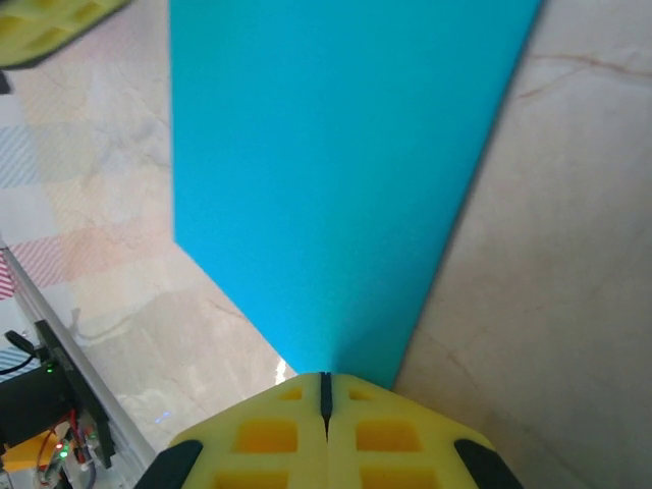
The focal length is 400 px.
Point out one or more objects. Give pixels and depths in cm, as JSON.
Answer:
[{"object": "paper", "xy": [326, 153], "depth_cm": 8.3}]

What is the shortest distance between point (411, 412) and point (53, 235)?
0.319 metres

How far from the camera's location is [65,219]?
10.21 inches

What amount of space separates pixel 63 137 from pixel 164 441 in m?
0.182

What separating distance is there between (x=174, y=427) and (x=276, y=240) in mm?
162

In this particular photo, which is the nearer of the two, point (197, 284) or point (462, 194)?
point (462, 194)

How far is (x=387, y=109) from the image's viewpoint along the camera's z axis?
0.230ft

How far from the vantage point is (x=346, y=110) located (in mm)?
76

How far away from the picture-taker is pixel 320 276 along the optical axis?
9.5 centimetres

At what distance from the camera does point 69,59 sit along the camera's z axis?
175 millimetres

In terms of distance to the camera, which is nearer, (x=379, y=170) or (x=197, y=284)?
(x=379, y=170)

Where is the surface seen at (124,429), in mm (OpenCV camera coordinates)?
(-147, 137, 297)

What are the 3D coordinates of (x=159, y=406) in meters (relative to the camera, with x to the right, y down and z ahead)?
(-0.091, 0.091, 0.223)

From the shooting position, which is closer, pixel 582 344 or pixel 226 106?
pixel 582 344

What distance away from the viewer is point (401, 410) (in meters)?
0.072

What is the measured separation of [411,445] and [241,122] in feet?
0.265

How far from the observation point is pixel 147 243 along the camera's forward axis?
169 millimetres

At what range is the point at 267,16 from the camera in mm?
84
